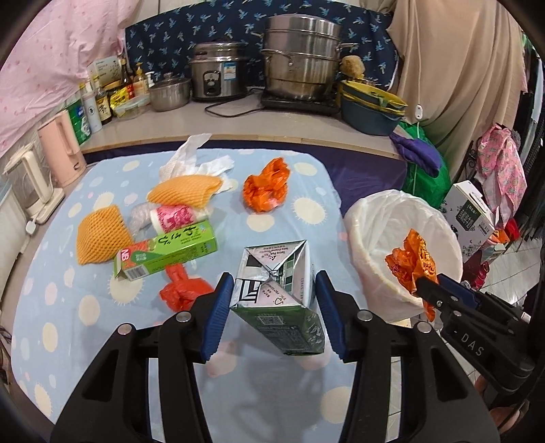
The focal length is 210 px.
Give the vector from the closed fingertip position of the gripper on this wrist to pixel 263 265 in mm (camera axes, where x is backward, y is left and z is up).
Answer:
(22, 5, 11)

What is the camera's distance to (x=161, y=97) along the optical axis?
629mm

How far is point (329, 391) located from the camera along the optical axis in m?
0.177

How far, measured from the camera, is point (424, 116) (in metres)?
0.730

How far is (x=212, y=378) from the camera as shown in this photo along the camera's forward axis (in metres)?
0.180

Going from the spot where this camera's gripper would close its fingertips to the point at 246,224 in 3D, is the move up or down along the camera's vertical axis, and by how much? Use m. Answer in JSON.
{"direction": "up", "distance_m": 0.030}

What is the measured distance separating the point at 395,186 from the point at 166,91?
3.191 feet

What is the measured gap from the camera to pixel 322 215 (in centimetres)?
37.1

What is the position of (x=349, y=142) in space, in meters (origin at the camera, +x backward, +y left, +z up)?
(-0.526, -0.212, 0.219)

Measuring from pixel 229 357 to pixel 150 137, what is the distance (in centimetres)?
59.8

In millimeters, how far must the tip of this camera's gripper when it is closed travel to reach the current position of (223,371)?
158

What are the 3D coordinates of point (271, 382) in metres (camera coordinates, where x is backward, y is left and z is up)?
(-0.184, 0.002, -0.181)

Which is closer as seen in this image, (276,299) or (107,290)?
(276,299)

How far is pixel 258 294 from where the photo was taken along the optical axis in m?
0.096

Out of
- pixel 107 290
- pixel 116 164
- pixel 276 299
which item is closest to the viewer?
pixel 276 299

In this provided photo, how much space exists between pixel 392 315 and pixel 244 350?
0.751ft

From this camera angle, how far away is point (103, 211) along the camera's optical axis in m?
0.236

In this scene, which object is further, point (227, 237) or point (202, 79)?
point (202, 79)

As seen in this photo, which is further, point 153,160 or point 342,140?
point 342,140

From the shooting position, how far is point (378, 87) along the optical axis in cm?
74.1

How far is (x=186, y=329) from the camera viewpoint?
0.222 feet

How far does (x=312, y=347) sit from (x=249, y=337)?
0.102 meters

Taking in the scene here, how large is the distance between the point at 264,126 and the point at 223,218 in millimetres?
341

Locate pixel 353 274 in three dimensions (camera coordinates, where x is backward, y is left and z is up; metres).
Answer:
(-0.294, -0.121, -0.081)

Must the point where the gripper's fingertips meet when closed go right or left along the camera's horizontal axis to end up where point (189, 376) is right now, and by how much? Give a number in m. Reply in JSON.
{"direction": "left", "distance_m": 0.025}

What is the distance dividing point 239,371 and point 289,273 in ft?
0.573

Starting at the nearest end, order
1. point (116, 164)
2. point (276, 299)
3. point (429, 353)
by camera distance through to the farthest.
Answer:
point (429, 353) < point (276, 299) < point (116, 164)
